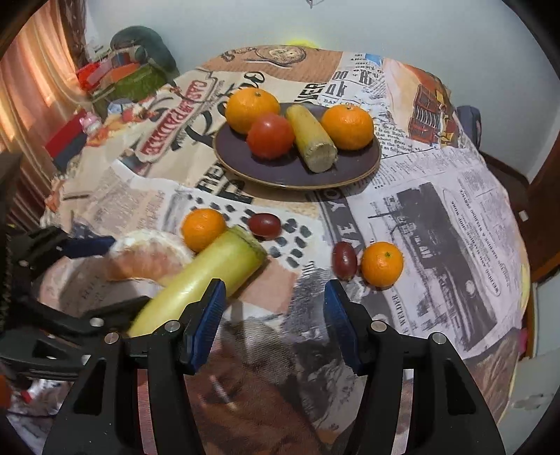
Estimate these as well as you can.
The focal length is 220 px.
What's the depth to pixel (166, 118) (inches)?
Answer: Roughly 12.0 inches.
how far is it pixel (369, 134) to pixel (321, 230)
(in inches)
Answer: That's roughly 5.0 inches.
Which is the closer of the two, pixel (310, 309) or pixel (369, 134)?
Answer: pixel (310, 309)
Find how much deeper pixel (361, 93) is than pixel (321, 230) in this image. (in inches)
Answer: By about 5.3 inches.
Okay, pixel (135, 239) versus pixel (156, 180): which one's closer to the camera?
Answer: Pixel (135, 239) is closest.
